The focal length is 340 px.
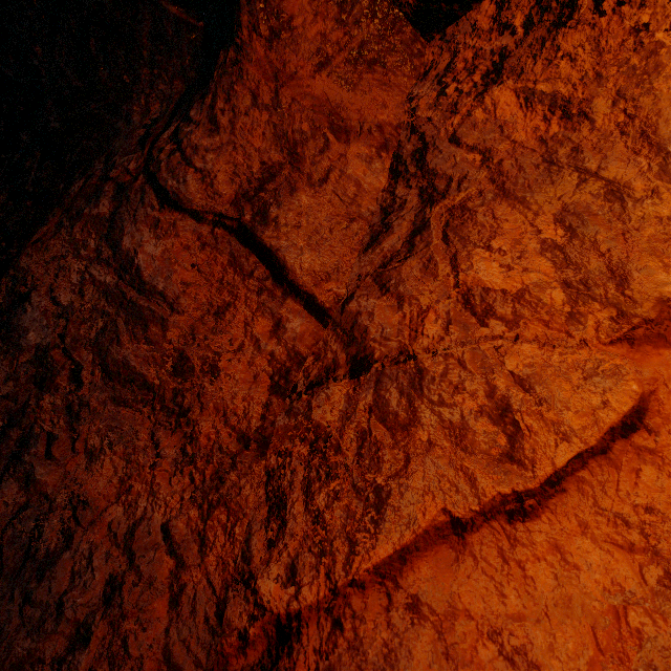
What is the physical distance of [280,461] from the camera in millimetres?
958

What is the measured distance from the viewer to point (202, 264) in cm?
121

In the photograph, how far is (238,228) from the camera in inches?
49.4

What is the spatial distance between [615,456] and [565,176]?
0.85 meters

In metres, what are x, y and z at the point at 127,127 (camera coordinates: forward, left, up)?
(1.66, 1.03, 1.03)

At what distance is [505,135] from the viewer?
118cm

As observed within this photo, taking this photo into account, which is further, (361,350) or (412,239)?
(412,239)

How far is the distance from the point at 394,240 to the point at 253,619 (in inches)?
46.4

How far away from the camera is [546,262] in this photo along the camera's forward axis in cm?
99

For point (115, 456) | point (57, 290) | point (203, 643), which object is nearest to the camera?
point (203, 643)

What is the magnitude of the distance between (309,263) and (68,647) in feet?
4.21

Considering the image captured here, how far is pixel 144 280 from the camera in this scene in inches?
48.5

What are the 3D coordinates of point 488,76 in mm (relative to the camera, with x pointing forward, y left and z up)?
(1202, -547, 930)

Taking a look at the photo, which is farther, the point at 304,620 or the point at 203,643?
the point at 203,643

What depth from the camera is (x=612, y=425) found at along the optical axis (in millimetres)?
832

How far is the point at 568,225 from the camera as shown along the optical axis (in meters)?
1.02

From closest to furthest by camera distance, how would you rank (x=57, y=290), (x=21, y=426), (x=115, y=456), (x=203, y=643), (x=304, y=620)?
(x=304, y=620), (x=203, y=643), (x=115, y=456), (x=21, y=426), (x=57, y=290)

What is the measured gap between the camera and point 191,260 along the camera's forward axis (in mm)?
1216

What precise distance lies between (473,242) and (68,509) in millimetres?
1557

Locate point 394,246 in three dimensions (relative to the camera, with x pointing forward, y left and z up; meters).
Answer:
(1.20, -0.21, 0.32)

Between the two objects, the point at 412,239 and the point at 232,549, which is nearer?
the point at 232,549

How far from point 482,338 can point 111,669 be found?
1.27 m

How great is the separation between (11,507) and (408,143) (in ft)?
6.38
